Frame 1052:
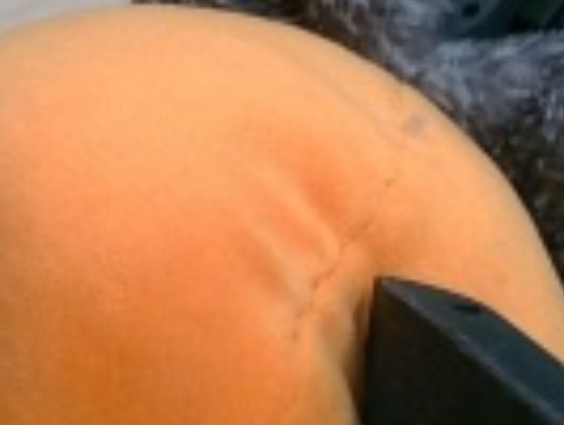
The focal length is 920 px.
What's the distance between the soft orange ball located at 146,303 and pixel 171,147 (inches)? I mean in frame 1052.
0.7
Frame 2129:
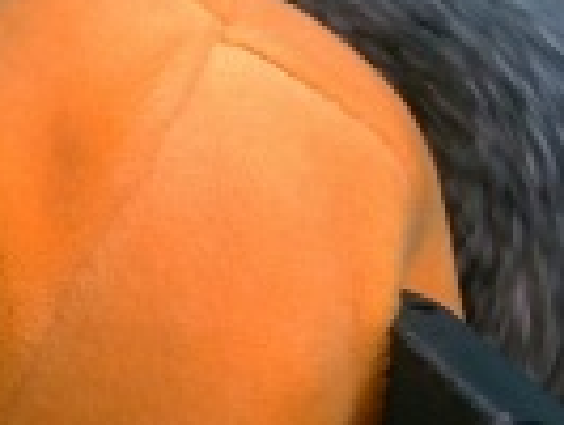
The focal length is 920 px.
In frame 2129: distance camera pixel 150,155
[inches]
3.4
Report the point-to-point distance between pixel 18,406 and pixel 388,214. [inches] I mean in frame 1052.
1.8
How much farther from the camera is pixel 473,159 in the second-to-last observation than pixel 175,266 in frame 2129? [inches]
1.4
